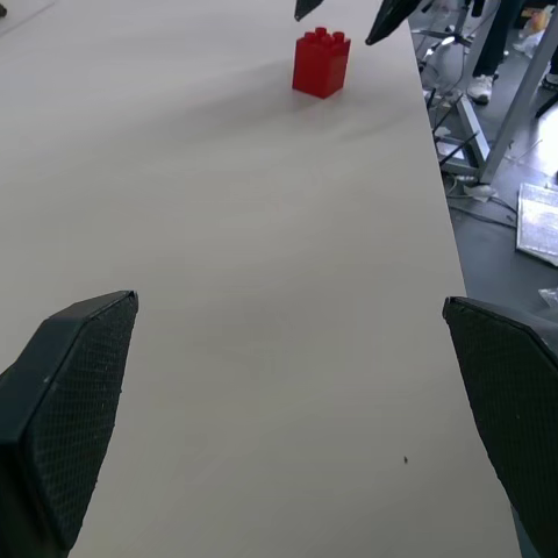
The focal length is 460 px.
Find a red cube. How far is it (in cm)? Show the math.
Position in the image: (320, 64)
Edge pixels: (315, 97), (325, 28)
Apparent size = √((325 - 315)² + (97 - 28)²) = 70 px
Physical size ≈ 5.1 cm
Depth = focal length × physical size / apparent size = 460 × 5.1 / 70 = 33.5 cm
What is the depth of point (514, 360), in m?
0.08
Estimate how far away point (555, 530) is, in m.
0.07
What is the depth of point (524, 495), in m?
0.07
